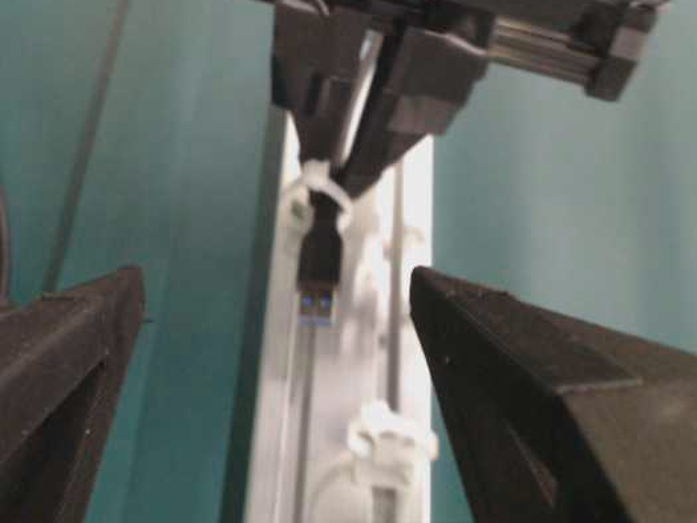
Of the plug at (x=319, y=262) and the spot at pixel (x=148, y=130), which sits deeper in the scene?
spot at pixel (x=148, y=130)
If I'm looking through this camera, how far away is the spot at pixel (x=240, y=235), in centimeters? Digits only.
35.0
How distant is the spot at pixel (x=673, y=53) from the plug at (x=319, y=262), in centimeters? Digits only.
23.8
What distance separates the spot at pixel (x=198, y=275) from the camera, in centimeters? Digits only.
34.1
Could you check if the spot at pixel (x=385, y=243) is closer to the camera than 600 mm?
Yes
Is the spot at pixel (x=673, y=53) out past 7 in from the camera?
Yes
